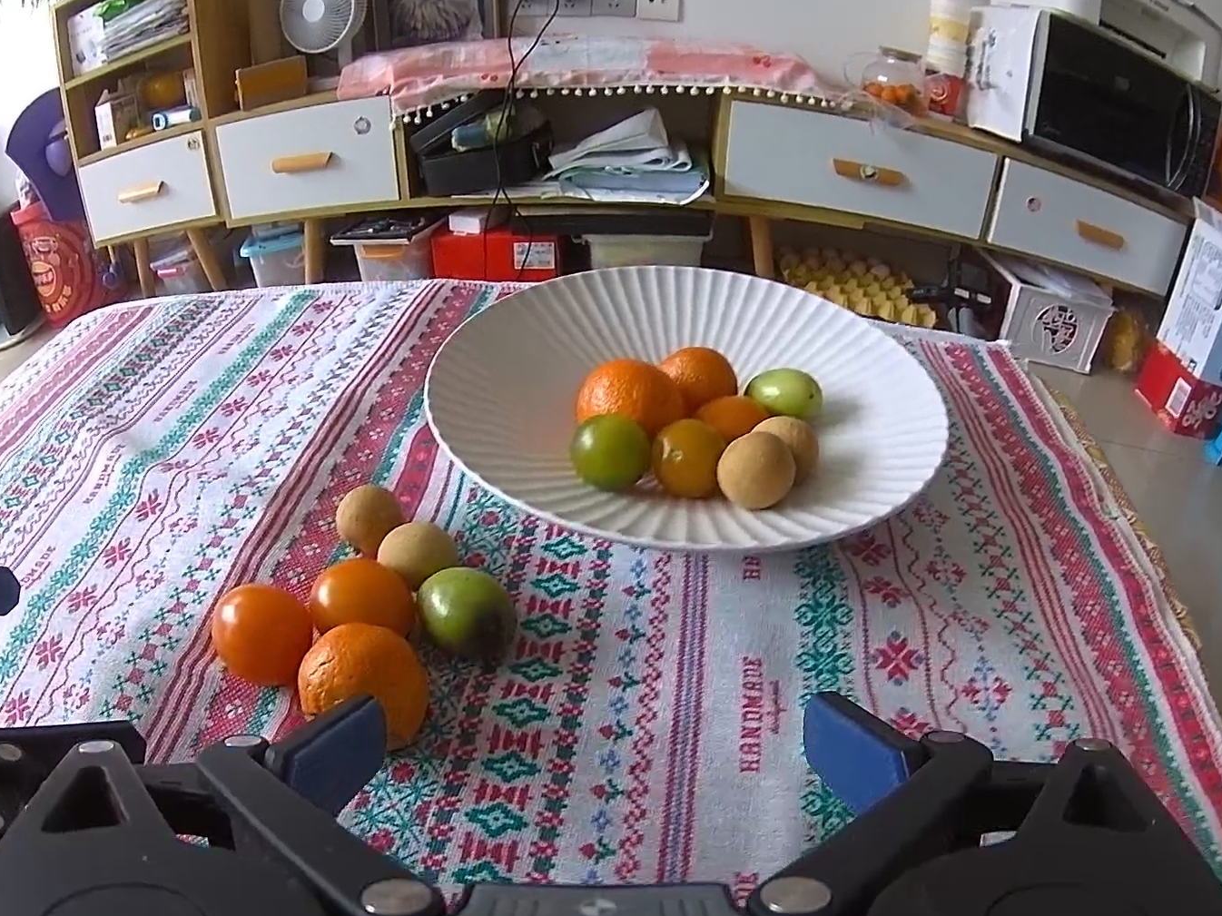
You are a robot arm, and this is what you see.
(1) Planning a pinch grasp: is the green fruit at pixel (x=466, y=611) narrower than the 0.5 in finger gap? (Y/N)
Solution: N
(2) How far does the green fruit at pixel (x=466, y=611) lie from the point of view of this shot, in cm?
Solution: It's 20.1 cm away.
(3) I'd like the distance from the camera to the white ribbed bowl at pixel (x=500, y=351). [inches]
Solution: 11.6 in.
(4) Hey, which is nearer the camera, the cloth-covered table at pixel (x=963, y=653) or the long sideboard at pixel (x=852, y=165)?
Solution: The closer one is the cloth-covered table.
